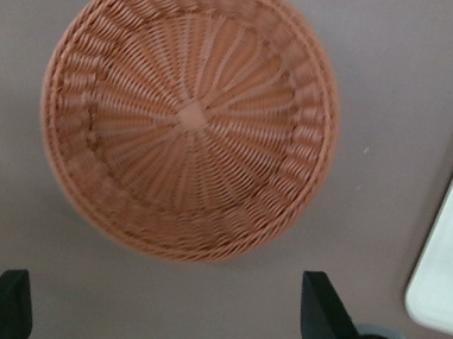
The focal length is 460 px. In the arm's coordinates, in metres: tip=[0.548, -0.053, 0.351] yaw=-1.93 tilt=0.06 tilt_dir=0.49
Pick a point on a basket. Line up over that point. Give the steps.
Basket: at (190, 112)
Going straight down, the gripper lands at: (206, 140)
Error right in the image: about -0.017 m
Error up in the image: about 0.030 m
Image right, in the arm's axes = (cos(yaw), sin(yaw)) = (cos(-1.93), sin(-1.93)) = (-0.352, -0.936)
Image up, in the arm's axes = (-sin(yaw), cos(yaw)) = (0.936, -0.352)
Move = error right * image right + error up * image up = -0.017 * (-0.352, -0.936) + 0.030 * (0.936, -0.352) = (0.034, 0.005) m
New position = tip + move = (0.548, -0.053) + (0.034, 0.005) = (0.582, -0.048) m
Length of the move = sqrt(0.034^2 + 0.005^2) = 0.034 m
Lined up already (within 0.02 m)? 0.034 >= 0.02, so no
